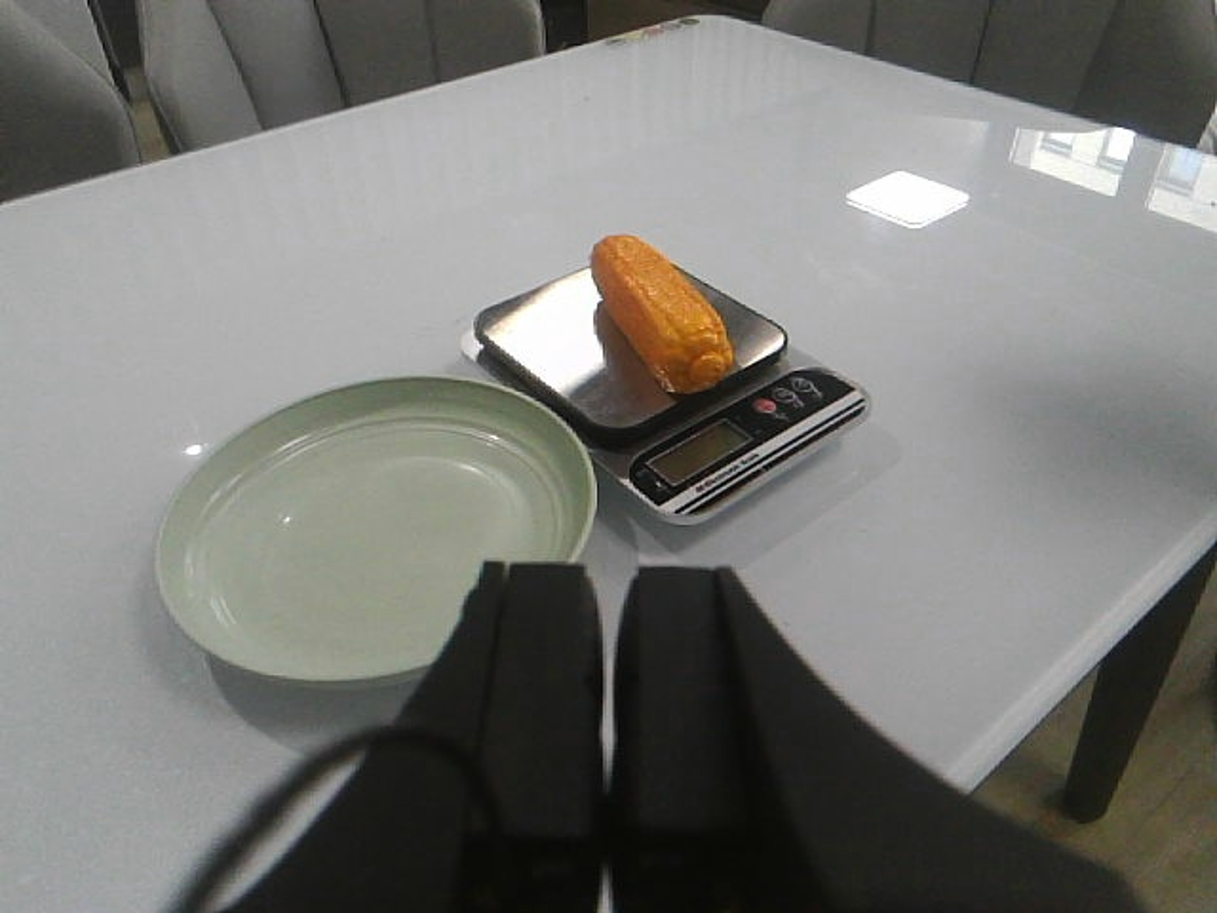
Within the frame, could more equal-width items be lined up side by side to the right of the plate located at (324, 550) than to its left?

yes

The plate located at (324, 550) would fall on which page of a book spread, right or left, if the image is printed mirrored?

right

